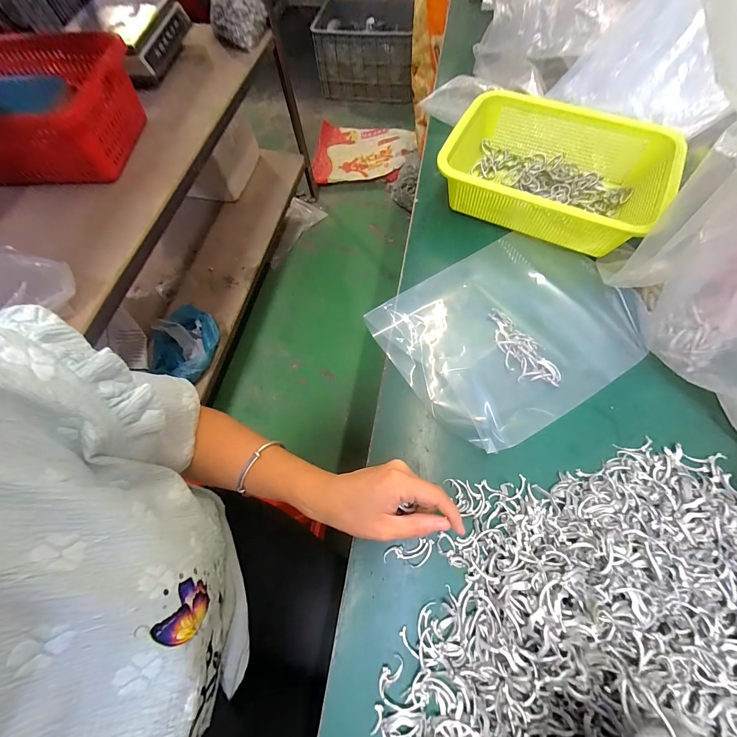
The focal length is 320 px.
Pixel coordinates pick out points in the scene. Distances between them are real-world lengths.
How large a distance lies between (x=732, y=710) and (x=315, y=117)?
7.289ft

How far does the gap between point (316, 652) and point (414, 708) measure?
0.19 m

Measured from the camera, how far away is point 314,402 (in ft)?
3.68

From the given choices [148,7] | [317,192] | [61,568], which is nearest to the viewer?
[61,568]

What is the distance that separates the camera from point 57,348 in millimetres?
200

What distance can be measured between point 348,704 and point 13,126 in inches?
42.35

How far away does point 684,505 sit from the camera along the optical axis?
293 mm

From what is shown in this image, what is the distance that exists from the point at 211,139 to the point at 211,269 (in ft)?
1.44

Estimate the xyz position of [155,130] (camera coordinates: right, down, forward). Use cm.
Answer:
(-61.1, -68.3, 90.5)

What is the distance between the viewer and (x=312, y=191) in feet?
4.87

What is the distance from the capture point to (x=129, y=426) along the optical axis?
228 millimetres

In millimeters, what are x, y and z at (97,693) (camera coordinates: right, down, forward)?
(-149, 179, 173)

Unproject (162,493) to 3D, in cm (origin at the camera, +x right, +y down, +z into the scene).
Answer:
(-17.2, 10.4, 26.3)

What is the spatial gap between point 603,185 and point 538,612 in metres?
0.53

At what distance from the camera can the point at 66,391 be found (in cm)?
19.2

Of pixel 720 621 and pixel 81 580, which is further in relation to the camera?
pixel 720 621

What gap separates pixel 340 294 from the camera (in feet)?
4.15

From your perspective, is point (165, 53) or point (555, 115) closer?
point (555, 115)

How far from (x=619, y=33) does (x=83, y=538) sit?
76.1cm

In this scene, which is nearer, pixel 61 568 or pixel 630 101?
pixel 61 568

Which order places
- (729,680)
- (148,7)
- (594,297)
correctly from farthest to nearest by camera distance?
(148,7)
(594,297)
(729,680)

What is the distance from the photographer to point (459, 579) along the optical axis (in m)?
0.28

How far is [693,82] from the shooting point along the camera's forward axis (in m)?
0.38
